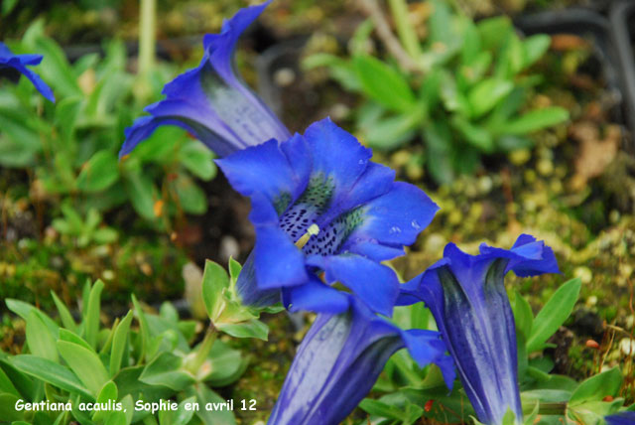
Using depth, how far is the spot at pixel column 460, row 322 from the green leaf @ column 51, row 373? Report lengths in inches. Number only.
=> 3.4
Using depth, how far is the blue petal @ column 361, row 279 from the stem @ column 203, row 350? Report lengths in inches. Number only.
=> 2.2
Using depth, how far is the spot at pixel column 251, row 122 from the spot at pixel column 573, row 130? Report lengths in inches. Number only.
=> 5.8
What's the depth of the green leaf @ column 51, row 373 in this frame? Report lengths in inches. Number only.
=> 9.1
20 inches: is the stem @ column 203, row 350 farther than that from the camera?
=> No.
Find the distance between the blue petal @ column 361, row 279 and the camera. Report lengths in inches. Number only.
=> 8.0
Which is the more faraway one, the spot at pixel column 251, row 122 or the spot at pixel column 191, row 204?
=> spot at pixel column 191, row 204
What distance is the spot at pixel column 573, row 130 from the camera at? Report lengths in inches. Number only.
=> 14.2
